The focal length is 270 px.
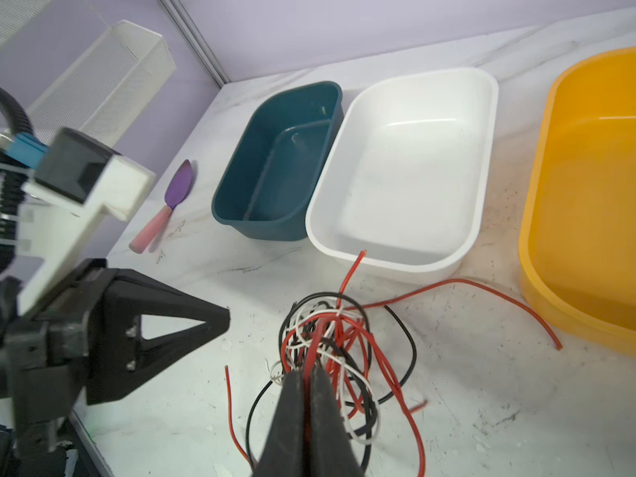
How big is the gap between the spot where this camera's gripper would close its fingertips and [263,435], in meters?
0.23

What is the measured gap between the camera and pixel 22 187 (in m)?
0.13

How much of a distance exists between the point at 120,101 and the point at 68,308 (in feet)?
1.48

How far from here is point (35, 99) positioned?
44.0 centimetres

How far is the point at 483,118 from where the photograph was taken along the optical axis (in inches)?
12.22

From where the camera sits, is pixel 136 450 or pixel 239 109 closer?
pixel 136 450

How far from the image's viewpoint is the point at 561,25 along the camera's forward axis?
36.4 centimetres

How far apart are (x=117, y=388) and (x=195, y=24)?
2.548 ft

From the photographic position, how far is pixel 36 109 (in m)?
0.44

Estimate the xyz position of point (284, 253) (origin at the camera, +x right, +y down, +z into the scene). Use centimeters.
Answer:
(-4.7, 1.9, 36.8)

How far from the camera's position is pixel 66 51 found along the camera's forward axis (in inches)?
18.17

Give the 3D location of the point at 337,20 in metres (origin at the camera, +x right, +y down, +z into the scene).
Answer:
(0.037, -0.391, 0.503)

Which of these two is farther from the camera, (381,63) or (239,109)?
(239,109)

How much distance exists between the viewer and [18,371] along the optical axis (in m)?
0.11

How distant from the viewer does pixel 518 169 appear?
0.976ft

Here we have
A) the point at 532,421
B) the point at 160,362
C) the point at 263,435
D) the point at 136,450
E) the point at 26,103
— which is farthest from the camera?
the point at 26,103

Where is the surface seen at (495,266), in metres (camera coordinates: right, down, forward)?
(0.168, 0.024, 0.264)

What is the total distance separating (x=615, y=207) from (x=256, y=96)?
61.2 cm

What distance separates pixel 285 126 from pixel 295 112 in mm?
31

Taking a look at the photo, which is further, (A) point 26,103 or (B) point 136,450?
(A) point 26,103

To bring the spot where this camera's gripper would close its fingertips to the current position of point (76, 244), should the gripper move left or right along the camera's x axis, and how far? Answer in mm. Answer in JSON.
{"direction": "left", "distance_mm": 123}

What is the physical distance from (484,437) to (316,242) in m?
0.20

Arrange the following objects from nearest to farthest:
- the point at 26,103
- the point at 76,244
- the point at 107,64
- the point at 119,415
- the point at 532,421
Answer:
the point at 76,244 < the point at 532,421 < the point at 119,415 < the point at 26,103 < the point at 107,64

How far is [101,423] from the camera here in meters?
0.35

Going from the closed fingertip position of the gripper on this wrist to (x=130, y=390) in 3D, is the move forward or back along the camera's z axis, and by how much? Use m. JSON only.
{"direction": "forward", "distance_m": 0.066}

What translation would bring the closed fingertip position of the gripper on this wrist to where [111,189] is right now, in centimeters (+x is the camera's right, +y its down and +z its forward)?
(-10.5, -7.2, 4.2)

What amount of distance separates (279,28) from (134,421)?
69.8 cm
